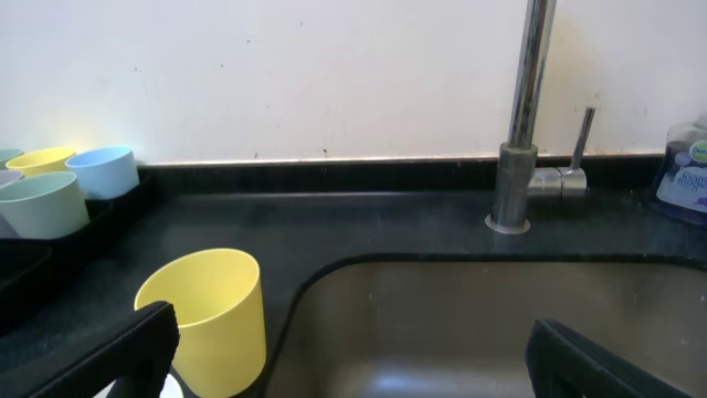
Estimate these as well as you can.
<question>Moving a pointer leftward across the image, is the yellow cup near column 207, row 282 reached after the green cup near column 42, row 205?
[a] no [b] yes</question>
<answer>[a]</answer>
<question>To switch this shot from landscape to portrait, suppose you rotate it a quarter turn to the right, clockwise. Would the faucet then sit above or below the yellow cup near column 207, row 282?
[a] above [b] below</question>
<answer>[b]</answer>
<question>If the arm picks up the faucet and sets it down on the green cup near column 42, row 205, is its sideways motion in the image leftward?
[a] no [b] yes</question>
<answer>[b]</answer>
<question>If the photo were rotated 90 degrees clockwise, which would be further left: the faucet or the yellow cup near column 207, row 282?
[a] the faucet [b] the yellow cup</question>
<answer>[b]</answer>
